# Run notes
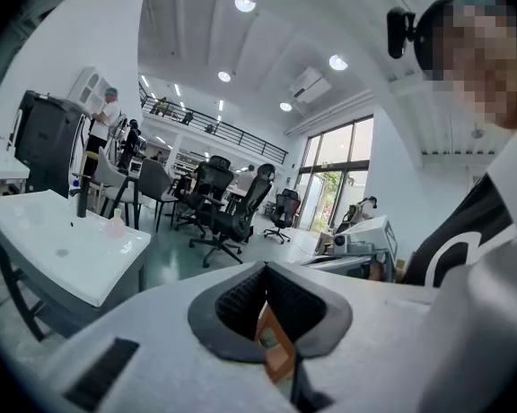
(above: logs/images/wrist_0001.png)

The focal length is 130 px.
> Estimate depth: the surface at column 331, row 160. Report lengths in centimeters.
Its depth is about 453 cm.
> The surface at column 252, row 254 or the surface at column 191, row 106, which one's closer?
Closer: the surface at column 252, row 254
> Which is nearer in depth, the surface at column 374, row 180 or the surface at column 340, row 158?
The surface at column 374, row 180 is nearer.
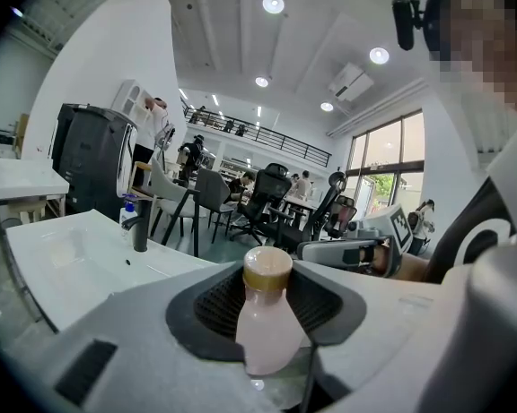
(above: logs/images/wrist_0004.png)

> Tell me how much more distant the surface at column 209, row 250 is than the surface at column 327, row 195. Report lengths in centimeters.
Looks like 41 cm.
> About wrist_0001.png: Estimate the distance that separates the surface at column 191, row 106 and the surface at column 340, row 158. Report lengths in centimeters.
Straight line: 703 cm.
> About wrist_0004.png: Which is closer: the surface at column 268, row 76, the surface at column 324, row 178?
Should be the surface at column 268, row 76.
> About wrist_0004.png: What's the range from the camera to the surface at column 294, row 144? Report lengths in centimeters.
Its depth is about 613 cm.
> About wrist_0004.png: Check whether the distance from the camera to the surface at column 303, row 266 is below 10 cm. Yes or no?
yes
